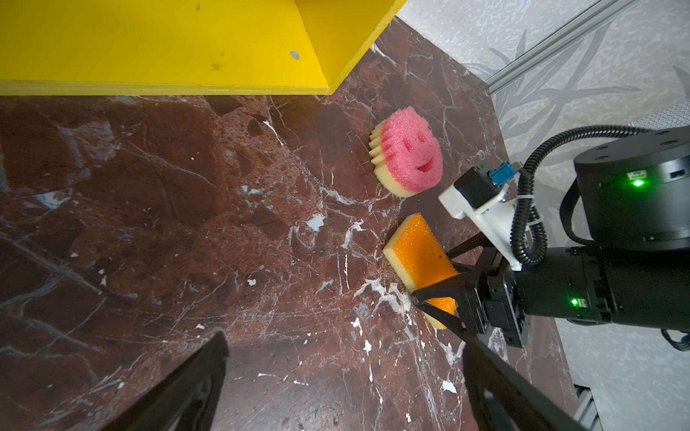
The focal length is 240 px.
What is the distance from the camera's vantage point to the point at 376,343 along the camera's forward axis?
0.797 ft

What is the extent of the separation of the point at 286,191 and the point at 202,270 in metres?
0.093

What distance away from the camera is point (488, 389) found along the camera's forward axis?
0.078 metres

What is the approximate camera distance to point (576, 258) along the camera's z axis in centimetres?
19.5

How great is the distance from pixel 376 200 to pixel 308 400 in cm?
19.7

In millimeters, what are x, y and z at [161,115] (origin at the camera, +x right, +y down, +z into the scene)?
(-138, -70, 183)

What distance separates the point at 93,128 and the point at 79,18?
69 millimetres

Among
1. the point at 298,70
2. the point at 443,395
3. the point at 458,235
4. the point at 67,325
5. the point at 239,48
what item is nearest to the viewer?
the point at 67,325

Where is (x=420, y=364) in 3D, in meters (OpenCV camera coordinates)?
(0.085, 0.156, 0.269)

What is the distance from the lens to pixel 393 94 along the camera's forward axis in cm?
37.4

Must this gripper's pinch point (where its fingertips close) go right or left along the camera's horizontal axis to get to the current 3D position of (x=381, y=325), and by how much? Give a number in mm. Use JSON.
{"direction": "right", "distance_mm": 41}

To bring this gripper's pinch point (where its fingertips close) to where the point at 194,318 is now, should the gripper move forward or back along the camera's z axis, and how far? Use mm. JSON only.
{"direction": "forward", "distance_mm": 70}

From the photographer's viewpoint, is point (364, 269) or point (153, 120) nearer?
point (153, 120)

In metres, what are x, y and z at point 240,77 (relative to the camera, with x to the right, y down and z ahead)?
(-0.092, -0.116, 0.217)

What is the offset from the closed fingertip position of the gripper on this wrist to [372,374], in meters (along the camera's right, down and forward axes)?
(0.029, 0.093, 0.138)

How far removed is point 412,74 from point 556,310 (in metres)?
0.382

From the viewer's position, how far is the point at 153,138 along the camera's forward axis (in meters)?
0.176

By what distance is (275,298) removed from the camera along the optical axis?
0.651 ft

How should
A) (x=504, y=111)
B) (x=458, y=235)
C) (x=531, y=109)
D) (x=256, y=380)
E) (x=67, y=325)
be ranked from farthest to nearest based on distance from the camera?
(x=504, y=111) → (x=531, y=109) → (x=458, y=235) → (x=256, y=380) → (x=67, y=325)

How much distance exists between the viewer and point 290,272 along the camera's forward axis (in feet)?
0.691

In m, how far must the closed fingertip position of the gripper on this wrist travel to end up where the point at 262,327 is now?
0.116

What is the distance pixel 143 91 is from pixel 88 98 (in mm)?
31

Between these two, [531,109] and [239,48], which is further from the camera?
[531,109]

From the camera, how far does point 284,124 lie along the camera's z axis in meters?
0.245

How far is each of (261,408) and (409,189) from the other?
247mm

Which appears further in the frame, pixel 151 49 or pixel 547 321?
pixel 547 321

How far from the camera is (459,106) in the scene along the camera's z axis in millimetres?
508
